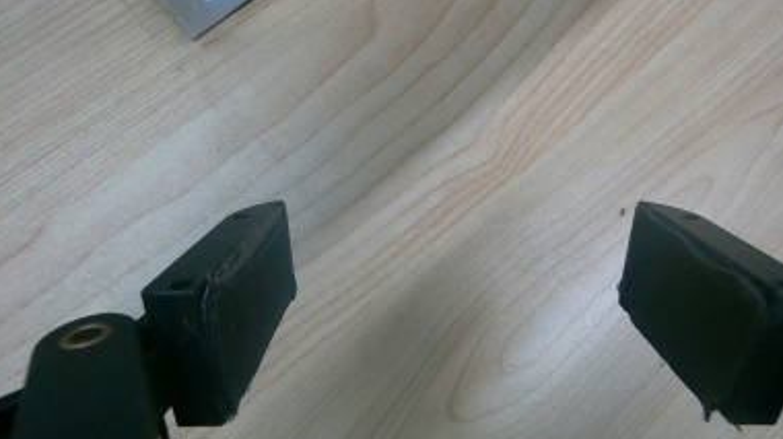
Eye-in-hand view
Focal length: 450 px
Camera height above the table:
14.5 cm.
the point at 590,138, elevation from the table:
0.0 cm.
